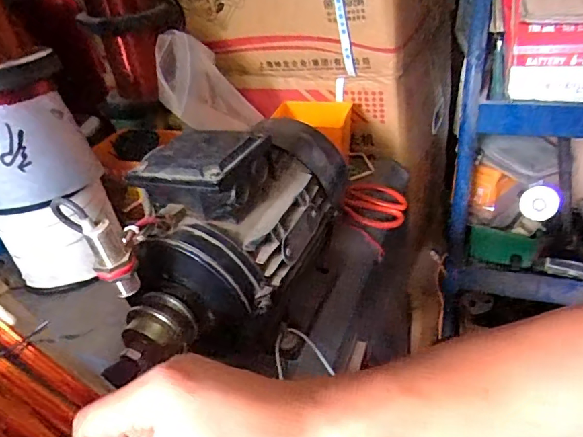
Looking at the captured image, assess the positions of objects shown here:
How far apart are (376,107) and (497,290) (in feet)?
1.18

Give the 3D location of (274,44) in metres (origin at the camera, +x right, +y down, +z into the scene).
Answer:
(-0.024, -0.248, 0.649)

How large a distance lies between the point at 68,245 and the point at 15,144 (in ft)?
0.45

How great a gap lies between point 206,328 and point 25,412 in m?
0.15

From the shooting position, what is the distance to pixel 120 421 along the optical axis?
0.21 m

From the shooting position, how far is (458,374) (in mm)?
252

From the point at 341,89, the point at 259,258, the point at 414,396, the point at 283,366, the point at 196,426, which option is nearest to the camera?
the point at 196,426

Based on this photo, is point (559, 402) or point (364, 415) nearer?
point (364, 415)

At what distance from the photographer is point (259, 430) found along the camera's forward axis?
0.690 feet

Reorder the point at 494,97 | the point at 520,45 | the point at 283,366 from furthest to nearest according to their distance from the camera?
1. the point at 494,97
2. the point at 520,45
3. the point at 283,366

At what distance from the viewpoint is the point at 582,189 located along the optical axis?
0.78m

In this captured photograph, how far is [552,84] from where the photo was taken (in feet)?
1.77

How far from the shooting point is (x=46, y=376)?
25.7 cm

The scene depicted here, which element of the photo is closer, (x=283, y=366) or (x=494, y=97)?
(x=283, y=366)

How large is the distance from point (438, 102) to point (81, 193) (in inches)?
21.64

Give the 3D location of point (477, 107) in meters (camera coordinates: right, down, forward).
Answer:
(0.252, -0.150, 0.610)

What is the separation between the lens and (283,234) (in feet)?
1.27

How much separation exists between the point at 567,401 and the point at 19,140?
19.29 inches

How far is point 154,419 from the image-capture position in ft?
0.69

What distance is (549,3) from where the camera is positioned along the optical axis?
0.50 m

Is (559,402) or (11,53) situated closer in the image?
(559,402)

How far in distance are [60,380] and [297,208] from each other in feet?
0.74

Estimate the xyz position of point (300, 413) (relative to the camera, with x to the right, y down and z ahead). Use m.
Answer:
(0.005, 0.094, 0.220)
